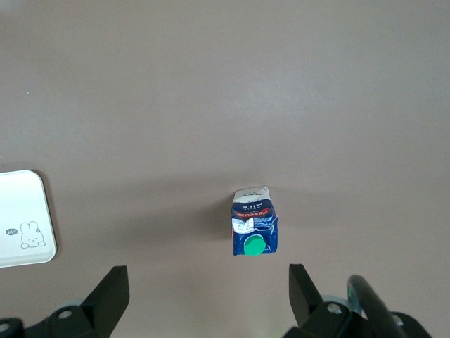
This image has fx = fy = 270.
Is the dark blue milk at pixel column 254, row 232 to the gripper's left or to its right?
Right

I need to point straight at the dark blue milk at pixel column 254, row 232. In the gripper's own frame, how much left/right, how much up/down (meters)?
Right: 0.056 m, down: 0.062 m

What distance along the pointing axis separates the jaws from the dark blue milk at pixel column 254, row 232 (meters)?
0.241 m

